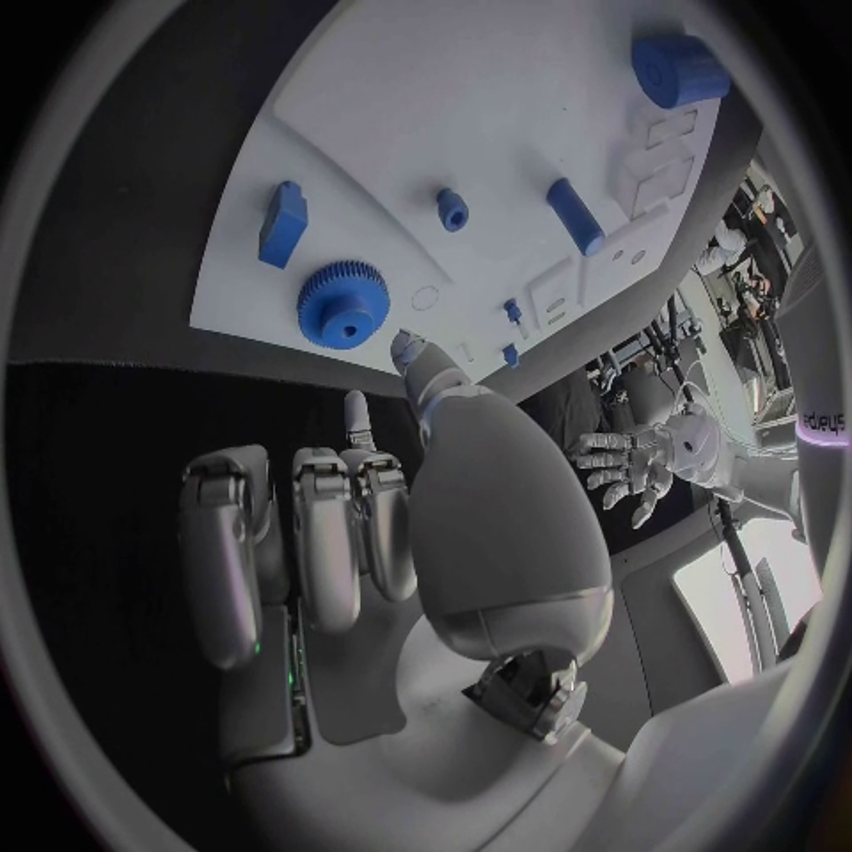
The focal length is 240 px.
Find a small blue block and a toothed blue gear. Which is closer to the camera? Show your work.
Small blue block: at (283, 222), depth ≈ 6.6 cm
Toothed blue gear: at (339, 304), depth ≈ 12.5 cm
Compare the depths: 6.6 < 12.5
Closer to the camera: small blue block
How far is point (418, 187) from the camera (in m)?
0.083
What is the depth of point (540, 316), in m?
0.246
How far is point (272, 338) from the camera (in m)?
0.142
